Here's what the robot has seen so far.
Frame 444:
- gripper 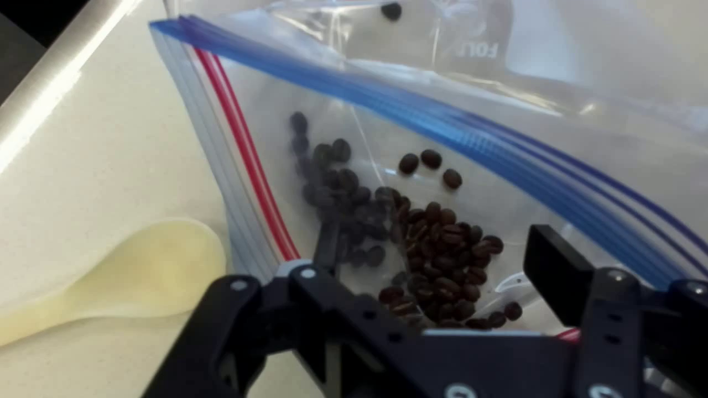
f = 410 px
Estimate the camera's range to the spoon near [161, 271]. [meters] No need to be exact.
Somewhere near 0.16 m.
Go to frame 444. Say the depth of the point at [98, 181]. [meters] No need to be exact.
Depth: 0.16 m.
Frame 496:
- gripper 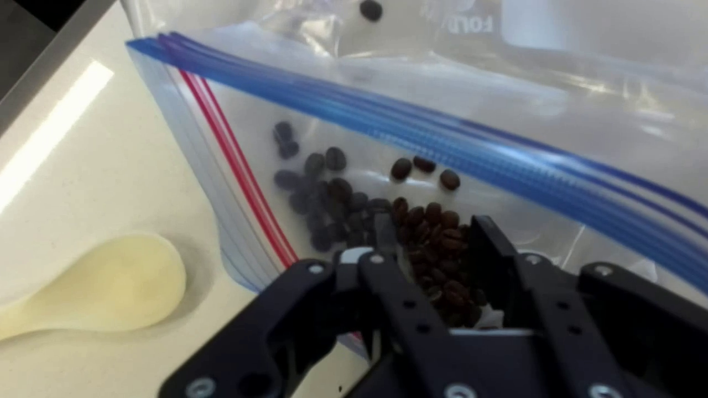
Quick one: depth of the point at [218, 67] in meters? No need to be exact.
I'd say 0.17 m.
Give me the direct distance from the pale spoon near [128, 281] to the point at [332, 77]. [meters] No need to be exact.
roughly 0.12 m
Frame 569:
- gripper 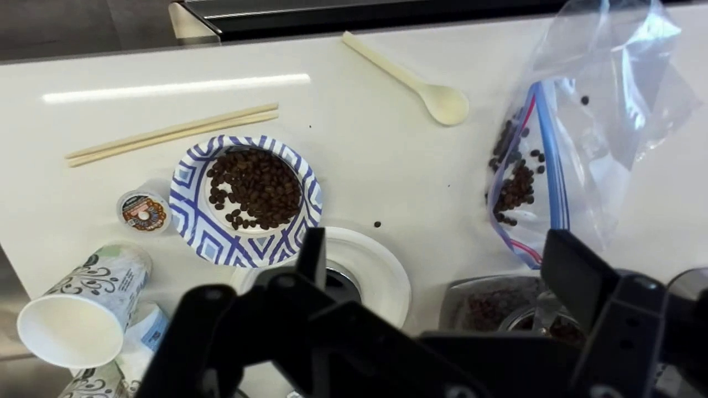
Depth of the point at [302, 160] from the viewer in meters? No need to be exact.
Around 0.39 m.
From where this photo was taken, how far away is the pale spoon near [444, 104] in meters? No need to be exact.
Close to 0.41 m.
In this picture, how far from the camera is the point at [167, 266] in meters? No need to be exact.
0.48 m, roughly.
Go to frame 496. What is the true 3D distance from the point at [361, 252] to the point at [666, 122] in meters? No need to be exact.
approx 0.18 m
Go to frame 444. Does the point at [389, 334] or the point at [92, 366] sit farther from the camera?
The farther one is the point at [92, 366].
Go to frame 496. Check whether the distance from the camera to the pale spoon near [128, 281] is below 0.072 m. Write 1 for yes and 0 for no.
0
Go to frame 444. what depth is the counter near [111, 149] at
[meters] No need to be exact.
0.16 m or so.
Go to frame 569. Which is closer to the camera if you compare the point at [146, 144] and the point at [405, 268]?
The point at [146, 144] is closest.
